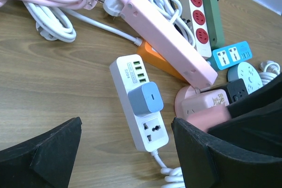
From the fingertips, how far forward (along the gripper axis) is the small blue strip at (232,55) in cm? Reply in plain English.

27.6 cm in the pointing direction.

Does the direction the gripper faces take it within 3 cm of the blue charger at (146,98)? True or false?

false

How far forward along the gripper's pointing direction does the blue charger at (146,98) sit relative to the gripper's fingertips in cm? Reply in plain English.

Still 7.6 cm.

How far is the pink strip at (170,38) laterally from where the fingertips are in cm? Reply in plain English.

For the pink strip at (170,38): 6.4 cm to the right.

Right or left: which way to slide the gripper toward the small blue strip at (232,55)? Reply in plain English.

Right!

